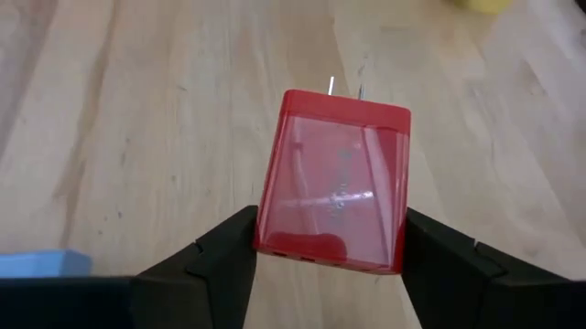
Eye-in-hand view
Query: The red block at (x=330, y=220) less wide than 3 inches? True or false?
Result: true
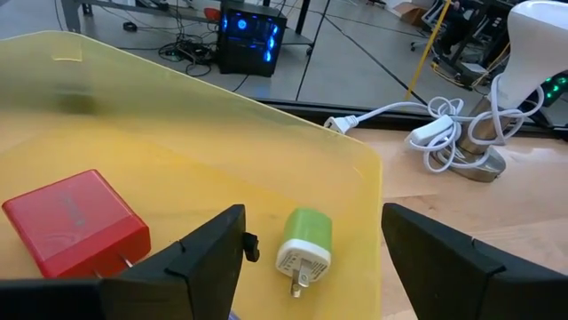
Query: The charger at (x=304, y=252) less wide than 3 inches? True or false?
Result: true
